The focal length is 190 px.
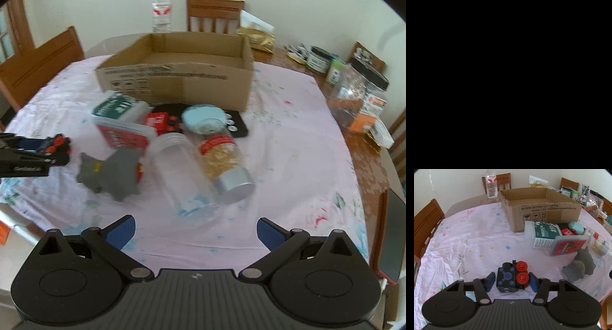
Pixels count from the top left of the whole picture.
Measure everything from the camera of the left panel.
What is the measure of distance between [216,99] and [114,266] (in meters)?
0.26

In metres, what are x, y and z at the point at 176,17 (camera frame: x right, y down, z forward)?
(-0.145, -1.113, 0.988)

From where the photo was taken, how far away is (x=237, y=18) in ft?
3.00

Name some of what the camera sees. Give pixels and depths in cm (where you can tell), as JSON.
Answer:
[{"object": "phone", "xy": [390, 236]}, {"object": "open cardboard box", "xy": [177, 76], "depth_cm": 24.4}]

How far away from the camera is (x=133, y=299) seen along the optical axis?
4.2 centimetres

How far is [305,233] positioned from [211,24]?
138.9 centimetres

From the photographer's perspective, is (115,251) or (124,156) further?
(124,156)

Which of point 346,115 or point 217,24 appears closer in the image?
point 346,115

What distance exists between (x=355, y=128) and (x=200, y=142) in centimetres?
32.5

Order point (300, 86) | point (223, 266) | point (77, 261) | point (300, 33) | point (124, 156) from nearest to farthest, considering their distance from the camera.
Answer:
1. point (77, 261)
2. point (223, 266)
3. point (124, 156)
4. point (300, 86)
5. point (300, 33)

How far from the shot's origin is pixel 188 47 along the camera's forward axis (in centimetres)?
40.6

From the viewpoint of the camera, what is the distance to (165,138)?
189 mm

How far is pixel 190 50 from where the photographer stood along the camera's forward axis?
41.1cm

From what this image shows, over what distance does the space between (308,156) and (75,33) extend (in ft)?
2.87

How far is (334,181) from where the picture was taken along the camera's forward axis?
8.55 inches

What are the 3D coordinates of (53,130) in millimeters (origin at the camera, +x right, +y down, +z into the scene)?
(-269, -82, 271)

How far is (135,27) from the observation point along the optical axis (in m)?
1.07

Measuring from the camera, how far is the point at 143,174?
0.724 ft
